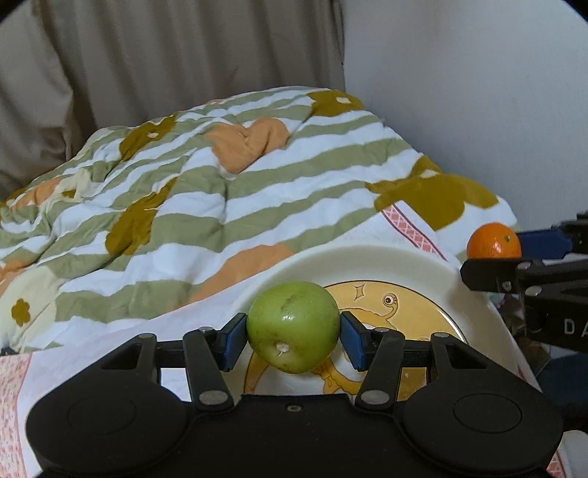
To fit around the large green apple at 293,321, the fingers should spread 50 mm.
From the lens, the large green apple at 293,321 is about 133 mm away.
